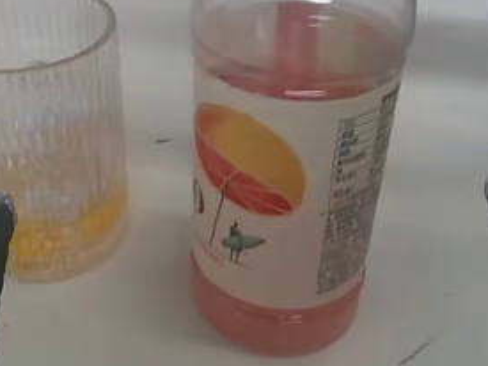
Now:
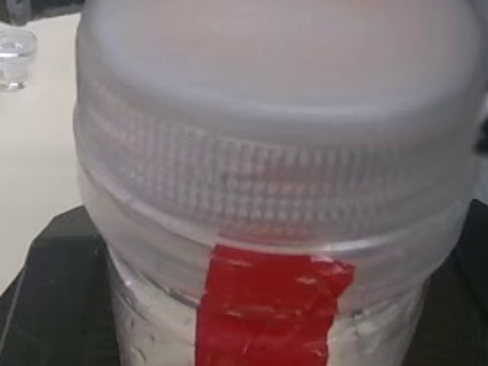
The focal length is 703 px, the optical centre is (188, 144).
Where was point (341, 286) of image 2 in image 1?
out of view
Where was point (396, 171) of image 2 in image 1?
out of view
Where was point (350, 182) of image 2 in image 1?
out of view
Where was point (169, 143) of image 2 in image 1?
out of view
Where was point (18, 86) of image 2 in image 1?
out of view
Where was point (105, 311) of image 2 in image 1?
out of view
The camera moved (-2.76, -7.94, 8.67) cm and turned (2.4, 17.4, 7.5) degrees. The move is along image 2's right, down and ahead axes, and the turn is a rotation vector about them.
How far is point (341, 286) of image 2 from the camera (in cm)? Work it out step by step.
Match in image 1: out of view, so can't triangulate
Depth by eye ≈ 5.5 cm
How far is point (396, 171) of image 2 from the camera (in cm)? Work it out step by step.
Match in image 1: out of view, so can't triangulate
Depth by eye ≈ 5.2 cm
